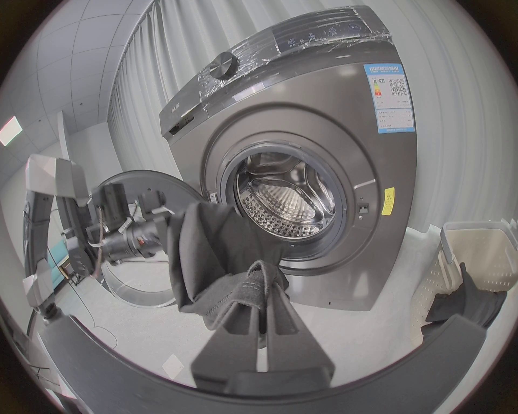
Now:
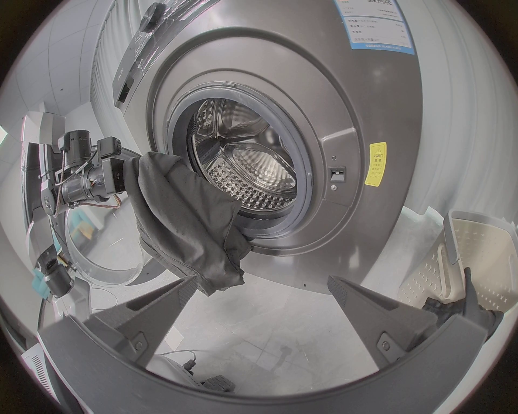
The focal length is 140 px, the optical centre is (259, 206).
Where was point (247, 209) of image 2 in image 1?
[279, 237]
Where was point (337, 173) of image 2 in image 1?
[363, 208]
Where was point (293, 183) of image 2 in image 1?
[313, 214]
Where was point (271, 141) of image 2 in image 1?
[296, 179]
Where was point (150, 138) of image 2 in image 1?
[201, 173]
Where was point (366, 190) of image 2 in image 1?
[382, 218]
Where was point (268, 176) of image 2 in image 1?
[291, 209]
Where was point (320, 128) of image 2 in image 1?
[353, 179]
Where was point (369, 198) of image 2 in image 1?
[384, 223]
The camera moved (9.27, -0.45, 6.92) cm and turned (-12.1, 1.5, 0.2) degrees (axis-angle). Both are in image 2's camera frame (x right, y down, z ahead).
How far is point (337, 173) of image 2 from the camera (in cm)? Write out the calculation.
Match in image 1: (363, 208)
Lens distortion: too large to triangulate
Depth by eye ~ 16.4 cm
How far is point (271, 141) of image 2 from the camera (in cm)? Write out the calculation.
Match in image 1: (296, 179)
Lens distortion: small
Corrected for the turn = (296, 179) rotated by (12.1, -1.5, -0.2) degrees = (294, 147)
Disparity in x = 294 - 271 = 23 px
Pixels from centre = 294 - 259 = 35 px
Depth = (focal length * move right - pixels from centre * move ahead) / disparity = (140 * 9.27 - 35 * 6.92) / 23 = (1297.8 - 242.2) / 23 = 1055.6 / 23 = 45.9 cm
